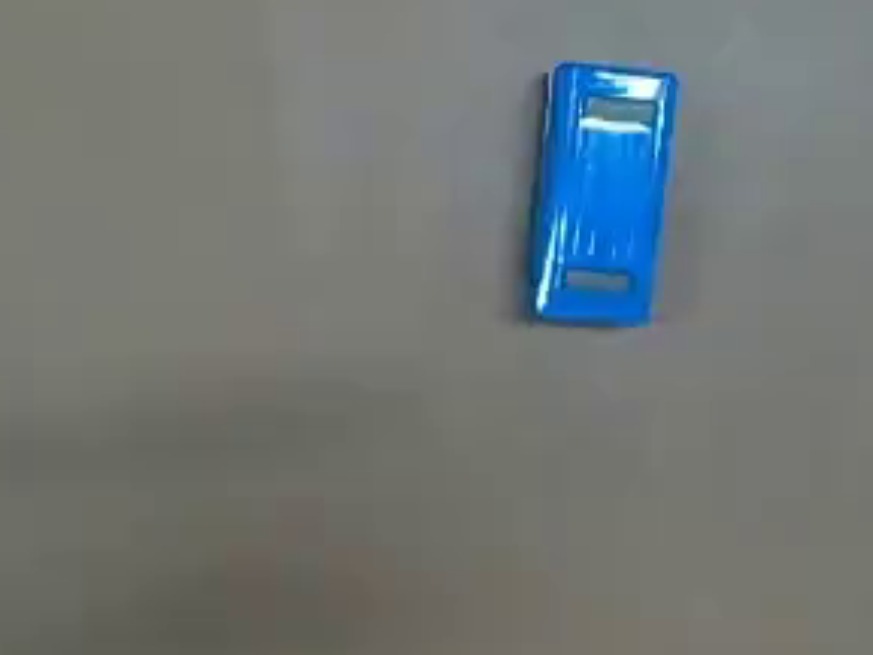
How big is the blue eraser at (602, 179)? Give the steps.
Physical span ≈ 10.7 cm
Edge pixels: (586, 322), (615, 69)
Span in pixels = √((615 − 586)² + (322 − 69)²) = 255 px
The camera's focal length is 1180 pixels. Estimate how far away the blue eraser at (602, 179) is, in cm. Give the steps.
Depth = focal length × physical span ÷ span in pixels = 1180 × 10.7 ÷ 255 = 49.5 cm
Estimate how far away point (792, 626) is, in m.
0.574
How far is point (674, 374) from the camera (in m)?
0.550
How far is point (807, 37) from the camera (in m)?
0.520
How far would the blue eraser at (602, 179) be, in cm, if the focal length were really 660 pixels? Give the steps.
Depth = focal length × physical span ÷ span in pixels = 660 × 10.7 ÷ 255 = 27.7 cm
